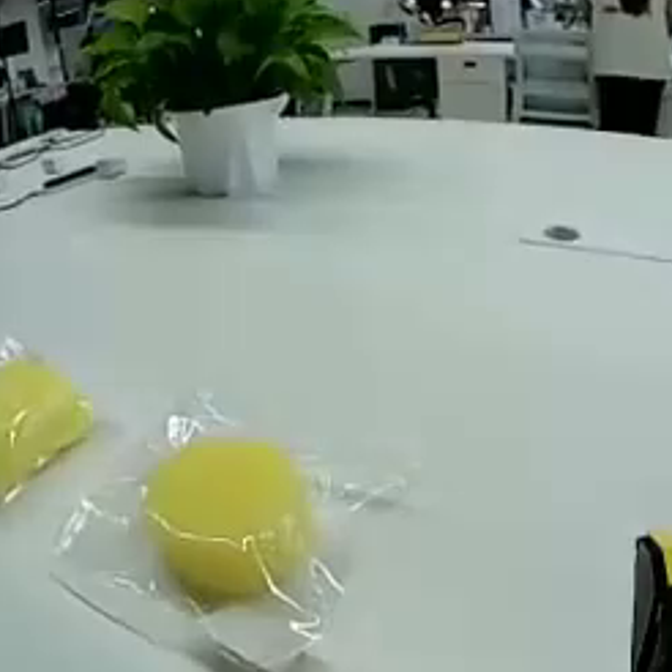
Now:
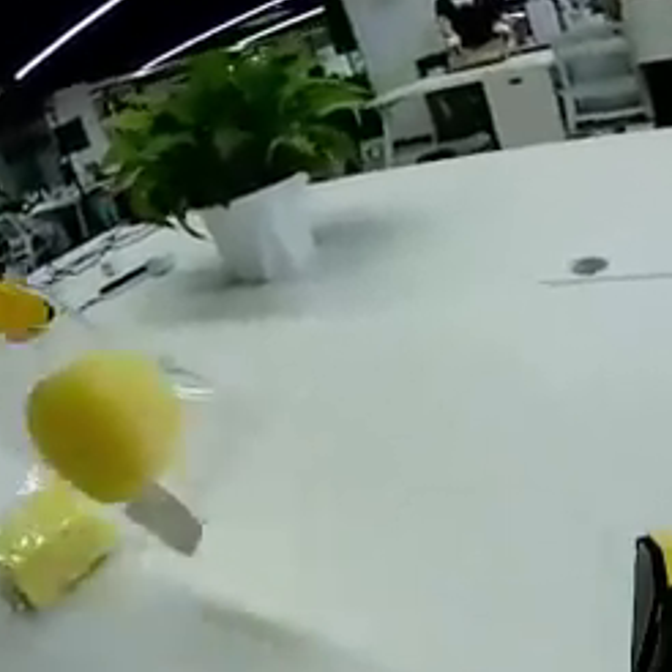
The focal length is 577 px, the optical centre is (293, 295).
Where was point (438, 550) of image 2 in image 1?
[448, 460]
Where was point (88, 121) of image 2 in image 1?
[31, 27]
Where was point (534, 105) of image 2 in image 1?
[482, 91]
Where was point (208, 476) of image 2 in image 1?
[187, 371]
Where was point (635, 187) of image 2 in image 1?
[601, 177]
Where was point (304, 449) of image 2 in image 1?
[292, 354]
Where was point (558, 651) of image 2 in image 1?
[578, 559]
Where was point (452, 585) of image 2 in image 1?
[467, 493]
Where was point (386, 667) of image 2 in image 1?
[413, 569]
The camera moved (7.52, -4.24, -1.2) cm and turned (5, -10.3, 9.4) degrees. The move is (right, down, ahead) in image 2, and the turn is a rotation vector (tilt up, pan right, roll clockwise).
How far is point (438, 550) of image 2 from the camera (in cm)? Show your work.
In image 1: (448, 460)
Lens distortion: too large to triangulate
Estimated depth ≈ 28.8 cm
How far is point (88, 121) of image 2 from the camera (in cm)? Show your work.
In image 1: (31, 27)
Lens distortion: too large to triangulate
Estimated depth ≈ 562.5 cm
